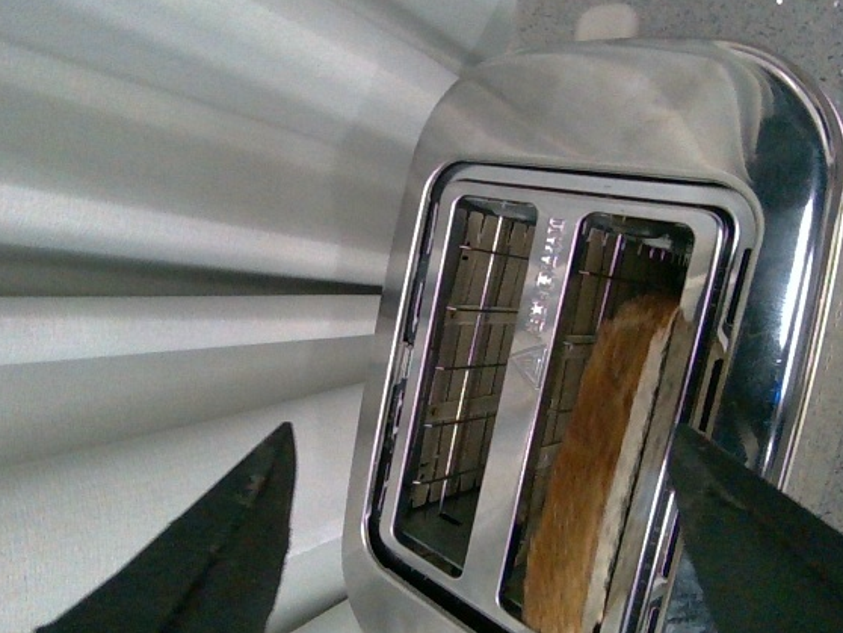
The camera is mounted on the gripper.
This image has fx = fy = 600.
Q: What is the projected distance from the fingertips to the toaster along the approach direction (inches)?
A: ~4.3 inches
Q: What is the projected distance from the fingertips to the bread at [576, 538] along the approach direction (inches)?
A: ~2.0 inches
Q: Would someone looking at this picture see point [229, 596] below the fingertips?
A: yes
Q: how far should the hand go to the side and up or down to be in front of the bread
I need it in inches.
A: right by 1.6 inches, down by 3.5 inches
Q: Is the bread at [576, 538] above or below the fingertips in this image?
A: below
